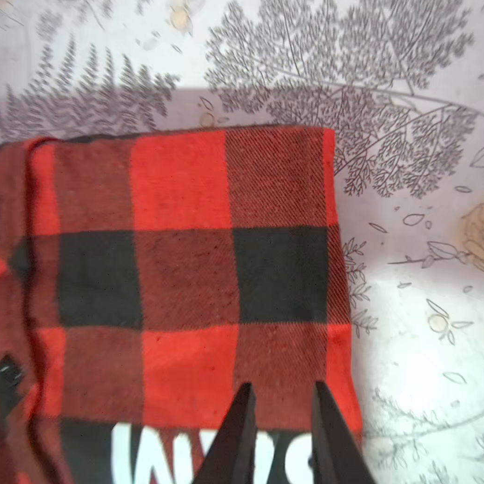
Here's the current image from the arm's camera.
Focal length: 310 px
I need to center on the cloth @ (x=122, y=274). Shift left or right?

It's left for the cloth @ (x=122, y=274).

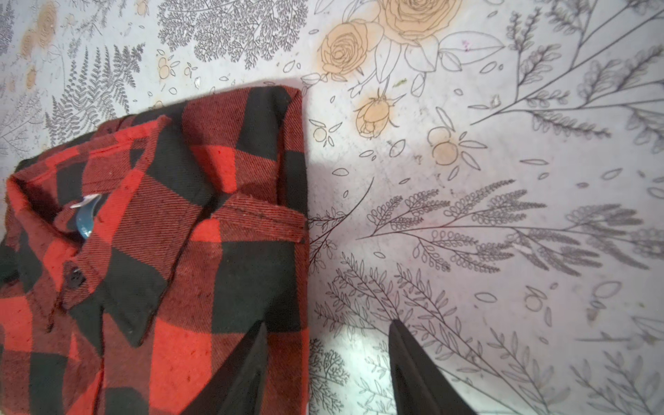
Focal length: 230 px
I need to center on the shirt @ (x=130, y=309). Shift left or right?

It's left for the shirt @ (x=130, y=309).

